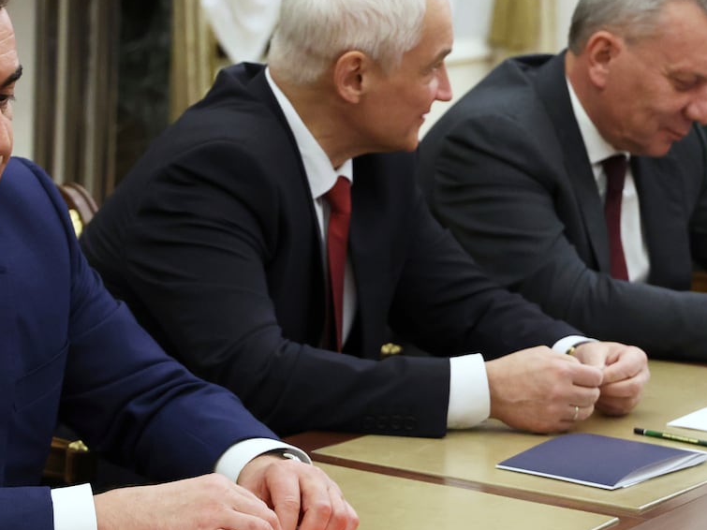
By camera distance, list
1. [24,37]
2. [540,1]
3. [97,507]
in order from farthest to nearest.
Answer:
[540,1] → [24,37] → [97,507]

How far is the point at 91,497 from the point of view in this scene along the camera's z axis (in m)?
2.06

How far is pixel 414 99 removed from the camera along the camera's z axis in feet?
9.93

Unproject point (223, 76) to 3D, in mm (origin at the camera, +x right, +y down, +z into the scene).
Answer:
(-210, -305, 3150)

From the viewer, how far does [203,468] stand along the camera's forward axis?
2.40 meters

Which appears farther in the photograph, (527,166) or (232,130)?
(527,166)

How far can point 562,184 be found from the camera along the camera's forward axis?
11.8 feet

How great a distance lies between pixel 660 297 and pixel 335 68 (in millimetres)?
766

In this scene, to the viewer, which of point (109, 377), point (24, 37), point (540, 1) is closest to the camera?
point (109, 377)

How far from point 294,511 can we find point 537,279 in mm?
1364

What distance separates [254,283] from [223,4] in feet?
10.3

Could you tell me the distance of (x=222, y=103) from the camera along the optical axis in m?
3.09

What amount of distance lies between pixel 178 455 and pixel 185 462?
1cm

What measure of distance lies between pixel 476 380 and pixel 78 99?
8.33ft

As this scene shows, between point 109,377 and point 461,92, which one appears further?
point 461,92

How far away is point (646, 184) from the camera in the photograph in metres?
3.83

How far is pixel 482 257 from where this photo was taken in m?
3.53

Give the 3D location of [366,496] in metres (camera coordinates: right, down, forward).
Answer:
(0.02, 0.29, 2.43)

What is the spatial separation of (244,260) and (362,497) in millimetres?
588

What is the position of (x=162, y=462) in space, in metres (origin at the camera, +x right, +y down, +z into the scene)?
(-0.24, 0.25, 2.45)

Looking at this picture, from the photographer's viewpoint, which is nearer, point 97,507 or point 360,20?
point 97,507

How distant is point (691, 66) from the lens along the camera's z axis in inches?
141

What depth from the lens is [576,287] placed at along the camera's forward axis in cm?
343
